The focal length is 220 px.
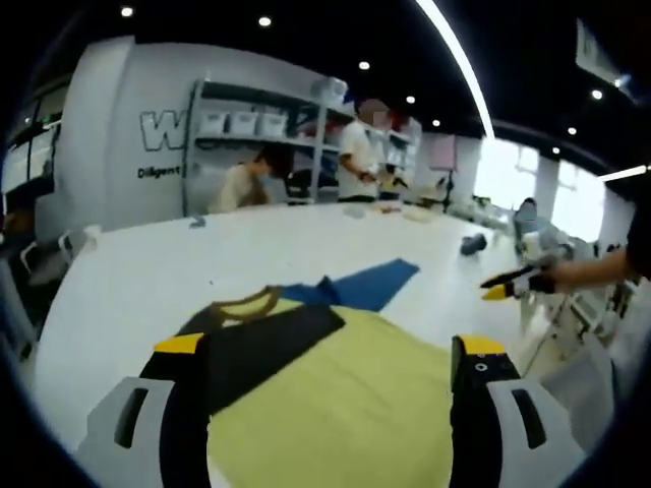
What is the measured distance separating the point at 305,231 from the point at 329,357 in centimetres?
60.1

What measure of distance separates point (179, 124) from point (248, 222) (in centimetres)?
205.0

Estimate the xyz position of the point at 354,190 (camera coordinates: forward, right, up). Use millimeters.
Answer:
(1698, 197, 436)

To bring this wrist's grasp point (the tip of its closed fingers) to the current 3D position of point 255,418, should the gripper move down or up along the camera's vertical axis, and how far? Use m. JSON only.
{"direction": "down", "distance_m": 0.148}

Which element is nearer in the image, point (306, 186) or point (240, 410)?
point (240, 410)

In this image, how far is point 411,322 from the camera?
15.37 inches

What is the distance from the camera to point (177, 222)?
77.2 cm

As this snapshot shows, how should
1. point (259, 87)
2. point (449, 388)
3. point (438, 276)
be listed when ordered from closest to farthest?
point (449, 388)
point (438, 276)
point (259, 87)

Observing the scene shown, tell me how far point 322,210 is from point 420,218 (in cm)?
70.5

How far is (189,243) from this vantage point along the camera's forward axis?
59.3 cm

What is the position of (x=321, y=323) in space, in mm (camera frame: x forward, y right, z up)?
(360, -14, -137)

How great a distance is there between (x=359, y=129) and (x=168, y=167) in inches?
82.06

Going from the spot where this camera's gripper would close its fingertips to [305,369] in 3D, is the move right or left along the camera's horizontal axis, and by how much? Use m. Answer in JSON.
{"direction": "left", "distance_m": 0.031}

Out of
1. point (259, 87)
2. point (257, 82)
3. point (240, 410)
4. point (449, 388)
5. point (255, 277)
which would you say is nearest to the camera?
point (240, 410)

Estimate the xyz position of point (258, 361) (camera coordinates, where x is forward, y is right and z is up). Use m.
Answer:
(0.261, -0.100, -0.164)

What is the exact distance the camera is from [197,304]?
350 millimetres

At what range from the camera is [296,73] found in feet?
7.88

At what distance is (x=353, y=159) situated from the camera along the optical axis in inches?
62.09

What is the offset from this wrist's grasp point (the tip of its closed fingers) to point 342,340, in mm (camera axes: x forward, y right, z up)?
(205, 23, -105)

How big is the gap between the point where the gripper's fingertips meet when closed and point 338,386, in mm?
181

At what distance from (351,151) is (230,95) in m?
1.64

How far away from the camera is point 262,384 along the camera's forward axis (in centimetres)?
22.6

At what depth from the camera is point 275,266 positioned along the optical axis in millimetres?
543

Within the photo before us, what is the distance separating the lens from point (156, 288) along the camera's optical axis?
0.36 m

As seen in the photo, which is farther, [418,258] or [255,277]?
[418,258]

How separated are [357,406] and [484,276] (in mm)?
684

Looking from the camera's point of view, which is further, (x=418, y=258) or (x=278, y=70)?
(x=278, y=70)
